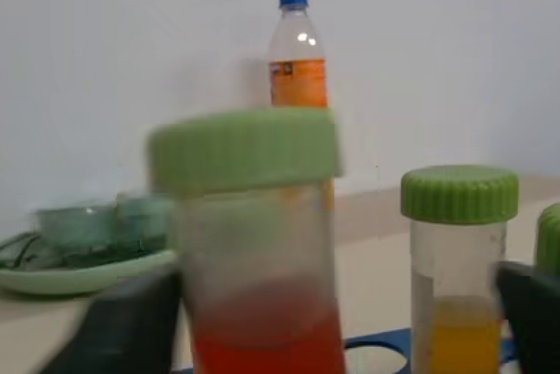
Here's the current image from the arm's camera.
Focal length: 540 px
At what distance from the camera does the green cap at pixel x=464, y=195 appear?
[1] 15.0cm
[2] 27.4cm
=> 1
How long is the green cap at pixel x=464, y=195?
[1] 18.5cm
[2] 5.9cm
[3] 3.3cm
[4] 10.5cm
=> 3
